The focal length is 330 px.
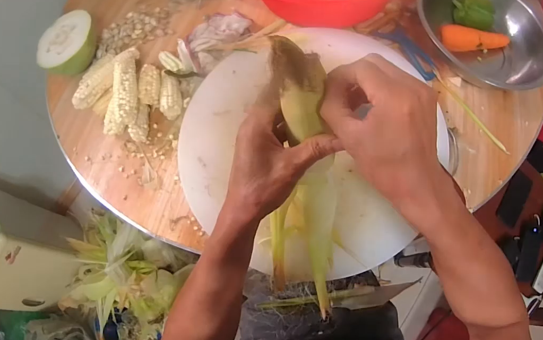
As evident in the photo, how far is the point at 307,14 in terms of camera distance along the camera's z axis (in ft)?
1.830

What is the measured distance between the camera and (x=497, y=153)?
46.6cm

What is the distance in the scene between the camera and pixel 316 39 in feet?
1.801

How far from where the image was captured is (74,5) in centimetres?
75.0

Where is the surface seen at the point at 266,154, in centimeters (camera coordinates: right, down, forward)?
(-0.5, -1.4, 30.2)

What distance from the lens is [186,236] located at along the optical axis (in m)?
0.495

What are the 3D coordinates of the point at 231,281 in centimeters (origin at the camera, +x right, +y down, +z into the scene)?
(-4.2, 11.9, 33.2)

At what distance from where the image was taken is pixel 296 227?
0.423 m

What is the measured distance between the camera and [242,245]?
0.322 meters

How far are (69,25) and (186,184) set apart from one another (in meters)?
0.461

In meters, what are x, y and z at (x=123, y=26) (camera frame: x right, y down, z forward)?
(-0.351, -0.331, 0.660)

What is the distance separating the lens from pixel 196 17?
2.107 ft

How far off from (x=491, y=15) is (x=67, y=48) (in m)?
0.882

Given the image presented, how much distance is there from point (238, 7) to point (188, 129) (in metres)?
0.314

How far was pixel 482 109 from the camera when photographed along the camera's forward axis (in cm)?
49.7
